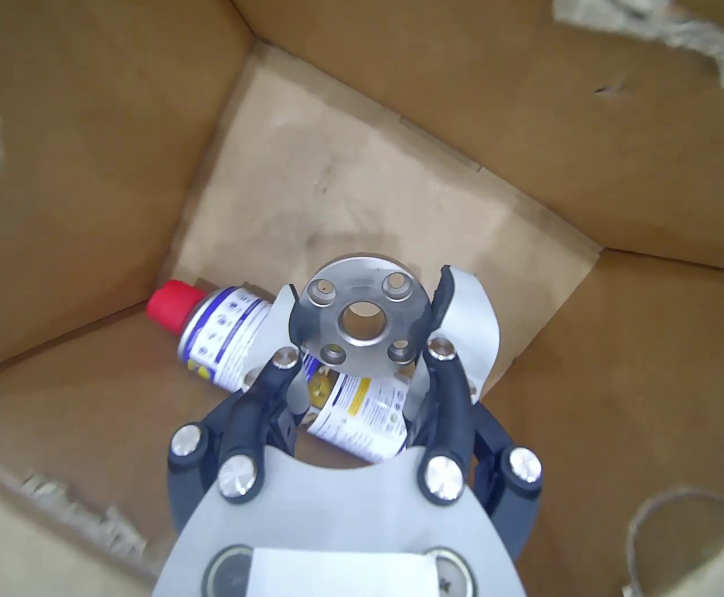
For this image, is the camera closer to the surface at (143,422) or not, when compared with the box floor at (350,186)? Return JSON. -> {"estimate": true}
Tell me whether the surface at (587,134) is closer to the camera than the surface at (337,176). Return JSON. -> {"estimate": true}
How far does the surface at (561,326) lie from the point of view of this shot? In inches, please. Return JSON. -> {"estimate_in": 7.9}
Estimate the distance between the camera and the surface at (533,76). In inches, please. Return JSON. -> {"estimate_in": 3.4}
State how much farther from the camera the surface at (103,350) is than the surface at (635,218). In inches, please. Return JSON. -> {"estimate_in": 0.9}
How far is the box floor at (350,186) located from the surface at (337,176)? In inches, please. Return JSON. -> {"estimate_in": 0.5}
